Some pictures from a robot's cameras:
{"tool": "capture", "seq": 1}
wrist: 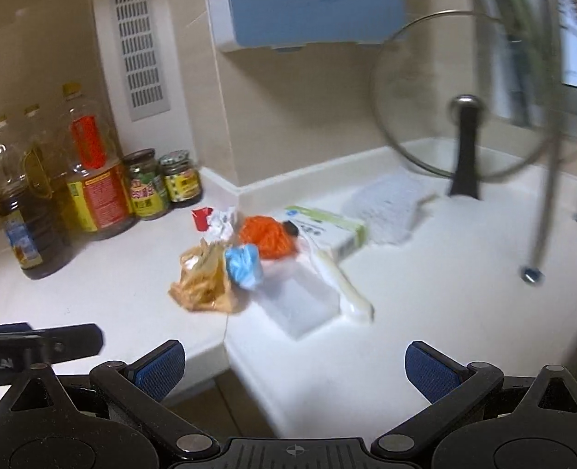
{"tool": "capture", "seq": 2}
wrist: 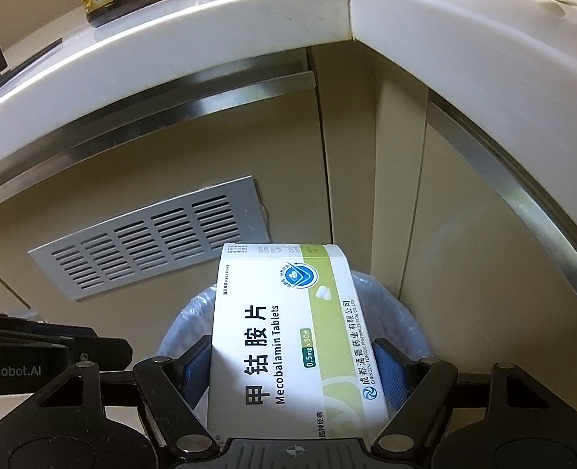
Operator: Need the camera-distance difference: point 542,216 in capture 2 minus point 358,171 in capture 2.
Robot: -18.5 cm.
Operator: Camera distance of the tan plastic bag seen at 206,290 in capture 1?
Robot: 33.3 cm.
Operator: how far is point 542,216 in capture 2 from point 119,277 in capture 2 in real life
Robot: 33.7 cm.
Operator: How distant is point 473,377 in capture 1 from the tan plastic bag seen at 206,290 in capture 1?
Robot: 29.0 cm.
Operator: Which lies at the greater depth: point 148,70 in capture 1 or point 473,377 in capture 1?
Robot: Point 148,70 in capture 1.
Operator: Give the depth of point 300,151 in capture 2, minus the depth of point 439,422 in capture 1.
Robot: 20.5 cm.
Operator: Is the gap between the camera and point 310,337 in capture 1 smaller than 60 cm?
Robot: Yes.
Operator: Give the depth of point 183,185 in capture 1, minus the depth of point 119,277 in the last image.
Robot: 31.0 cm.
